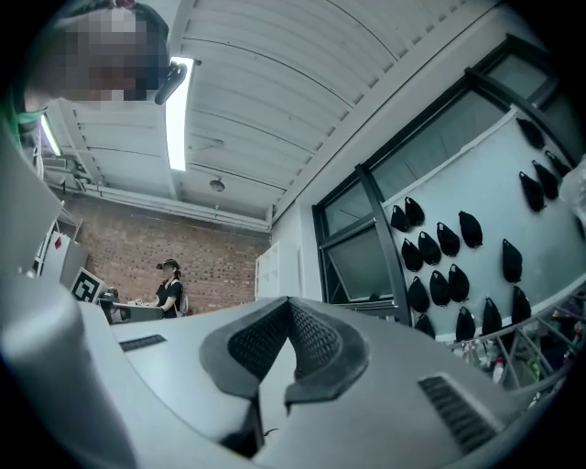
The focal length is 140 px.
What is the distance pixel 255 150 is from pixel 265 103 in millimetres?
612

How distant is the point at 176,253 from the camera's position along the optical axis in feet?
6.47

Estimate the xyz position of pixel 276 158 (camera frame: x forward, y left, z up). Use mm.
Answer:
(1794, 150, 980)

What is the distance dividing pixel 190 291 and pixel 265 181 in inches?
84.96

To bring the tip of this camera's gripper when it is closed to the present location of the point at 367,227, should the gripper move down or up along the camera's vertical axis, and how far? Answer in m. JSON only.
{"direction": "up", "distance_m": 0.076}

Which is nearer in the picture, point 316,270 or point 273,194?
point 316,270

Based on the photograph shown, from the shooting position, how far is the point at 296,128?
1.41m

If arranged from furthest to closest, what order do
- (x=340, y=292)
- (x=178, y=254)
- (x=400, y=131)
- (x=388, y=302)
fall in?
(x=178, y=254) > (x=340, y=292) > (x=400, y=131) > (x=388, y=302)

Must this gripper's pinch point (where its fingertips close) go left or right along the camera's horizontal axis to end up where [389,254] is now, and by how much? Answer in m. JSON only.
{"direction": "right", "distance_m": 0.868}

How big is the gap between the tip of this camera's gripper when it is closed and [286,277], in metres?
1.50

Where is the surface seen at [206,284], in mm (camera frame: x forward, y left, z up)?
(2021, 1345, -905)

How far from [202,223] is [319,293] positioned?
7.655ft

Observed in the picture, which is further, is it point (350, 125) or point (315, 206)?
point (315, 206)

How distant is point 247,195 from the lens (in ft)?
8.02

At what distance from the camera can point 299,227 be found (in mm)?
1958

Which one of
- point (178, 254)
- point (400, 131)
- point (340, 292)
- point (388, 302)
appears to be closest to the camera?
point (388, 302)

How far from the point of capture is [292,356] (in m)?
1.15

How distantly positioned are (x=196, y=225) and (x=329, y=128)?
2.64 metres

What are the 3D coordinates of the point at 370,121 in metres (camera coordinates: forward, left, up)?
(1.063, -0.831, 1.092)

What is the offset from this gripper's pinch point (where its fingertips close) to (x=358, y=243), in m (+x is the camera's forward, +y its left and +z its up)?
(1.403, -0.829, -0.103)

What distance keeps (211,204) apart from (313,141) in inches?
87.20

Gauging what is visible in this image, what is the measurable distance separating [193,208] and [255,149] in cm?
139.8

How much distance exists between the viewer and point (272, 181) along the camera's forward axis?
217.8cm

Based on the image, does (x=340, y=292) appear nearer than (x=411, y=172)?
No

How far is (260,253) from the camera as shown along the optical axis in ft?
8.92

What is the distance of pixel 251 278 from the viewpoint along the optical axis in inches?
95.53

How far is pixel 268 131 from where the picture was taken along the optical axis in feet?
4.70
